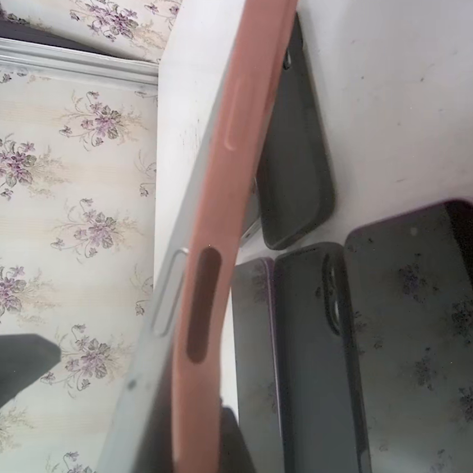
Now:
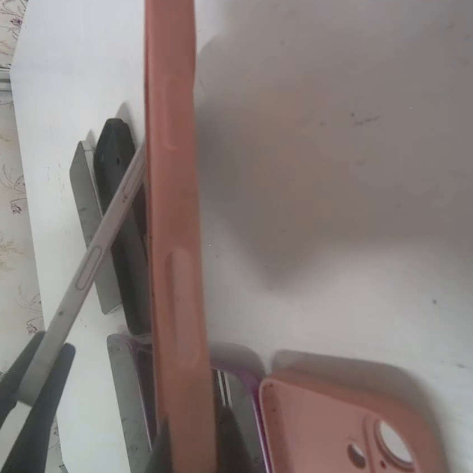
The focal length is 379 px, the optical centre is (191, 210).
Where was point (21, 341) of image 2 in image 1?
[128, 319]
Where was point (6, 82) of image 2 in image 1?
[154, 76]
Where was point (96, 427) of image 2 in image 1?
hidden
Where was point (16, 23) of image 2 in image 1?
[174, 11]
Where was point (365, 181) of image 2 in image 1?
out of view
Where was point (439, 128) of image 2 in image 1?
out of view
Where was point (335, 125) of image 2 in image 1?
out of view
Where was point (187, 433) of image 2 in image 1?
moved
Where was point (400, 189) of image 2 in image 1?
out of view
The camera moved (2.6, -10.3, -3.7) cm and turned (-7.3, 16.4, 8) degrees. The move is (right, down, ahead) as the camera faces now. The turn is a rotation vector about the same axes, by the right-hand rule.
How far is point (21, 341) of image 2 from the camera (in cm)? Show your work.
Match in image 1: (128, 319)
Lens distortion: small, but non-square pixels can throw off triangulation
Depth by eye ≈ 75.9 cm
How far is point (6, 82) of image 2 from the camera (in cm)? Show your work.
Match in image 1: (154, 76)
Lens distortion: small, but non-square pixels can throw off triangulation
Depth by eye ≈ 76.0 cm
